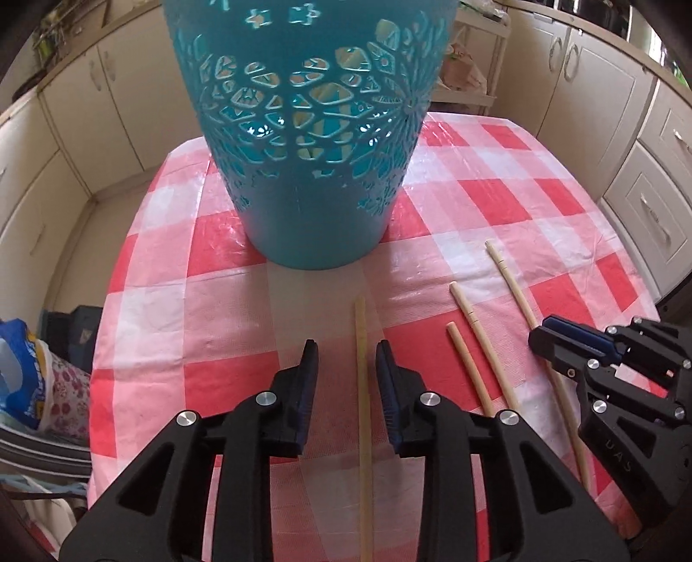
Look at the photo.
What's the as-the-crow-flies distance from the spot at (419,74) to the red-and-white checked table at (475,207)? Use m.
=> About 0.146 metres.
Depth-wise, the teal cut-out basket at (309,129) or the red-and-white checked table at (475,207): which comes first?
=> The teal cut-out basket, by the look of it.
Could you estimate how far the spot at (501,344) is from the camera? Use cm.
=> The depth is 13.1 centimetres.
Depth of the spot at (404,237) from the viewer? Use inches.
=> Approximately 6.7 inches.
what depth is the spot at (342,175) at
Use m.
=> It's 0.096 metres away.
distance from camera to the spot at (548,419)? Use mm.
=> 103 millimetres from the camera.
